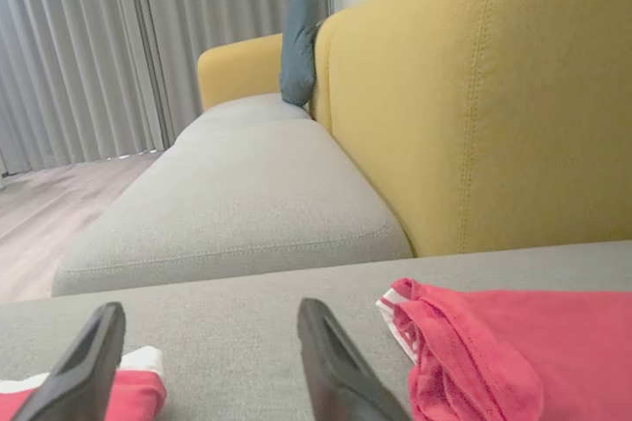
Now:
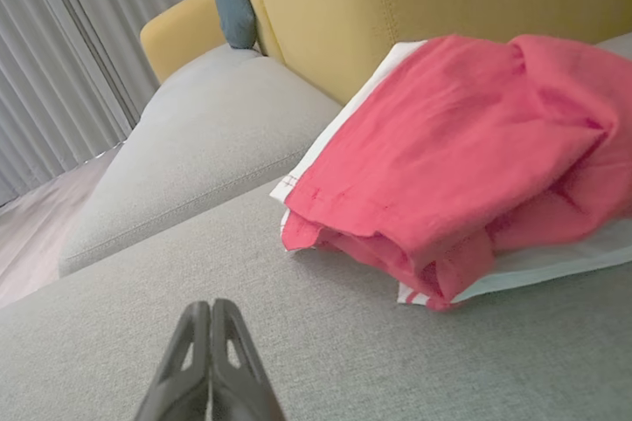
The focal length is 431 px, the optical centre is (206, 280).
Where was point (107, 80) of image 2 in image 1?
[153, 89]
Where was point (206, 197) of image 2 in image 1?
[229, 255]
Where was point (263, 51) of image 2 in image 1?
[312, 114]
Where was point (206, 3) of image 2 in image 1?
[271, 51]
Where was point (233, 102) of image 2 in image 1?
[277, 161]
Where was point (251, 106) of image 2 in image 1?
[295, 172]
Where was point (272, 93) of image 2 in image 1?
[318, 165]
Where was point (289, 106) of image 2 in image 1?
[334, 186]
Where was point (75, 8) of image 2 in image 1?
[144, 13]
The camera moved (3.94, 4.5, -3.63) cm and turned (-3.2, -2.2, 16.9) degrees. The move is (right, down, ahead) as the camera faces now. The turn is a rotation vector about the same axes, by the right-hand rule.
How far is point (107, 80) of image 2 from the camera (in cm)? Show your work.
In image 1: (153, 89)
Lens distortion: small
Without the rotation = (153, 89) rotated by (3.2, 2.2, -16.9) degrees = (111, 83)
Disparity in x = 111 - 107 = 4 px, too small to triangulate
Estimated depth ~ 357.0 cm
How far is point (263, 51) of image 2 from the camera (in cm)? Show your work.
In image 1: (312, 114)
Lens distortion: small
Without the rotation = (312, 114) rotated by (3.2, 2.2, -16.9) degrees = (274, 57)
Disparity in x = 274 - 263 = 11 px
Pixels from centre = 274 - 206 = 68 px
Depth = (focal length * move right - pixels from centre * move ahead) / disparity = (431 * 3.94 - 68 * (-3.63)) / 11 = (1698.14 - (-246.84)) / 11 = 1944.98 / 11 = 176.8 cm
